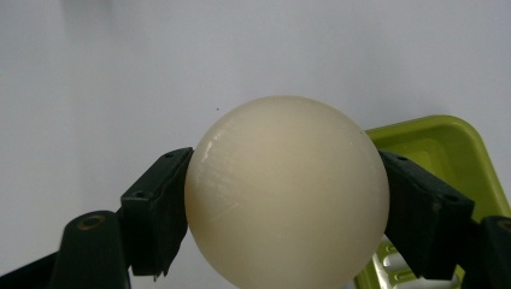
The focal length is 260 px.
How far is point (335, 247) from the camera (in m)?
0.074
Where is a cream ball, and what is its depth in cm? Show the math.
Location: (286, 187)
Edges: (184, 192), (388, 192)
Apparent size = 388 - 184 = 204 px
True size: about 6.1 cm
Distance = focal length * true size / apparent size = 260 * 6.1 / 204 = 7.8 cm
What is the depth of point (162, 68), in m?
0.204
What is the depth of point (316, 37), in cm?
20.6
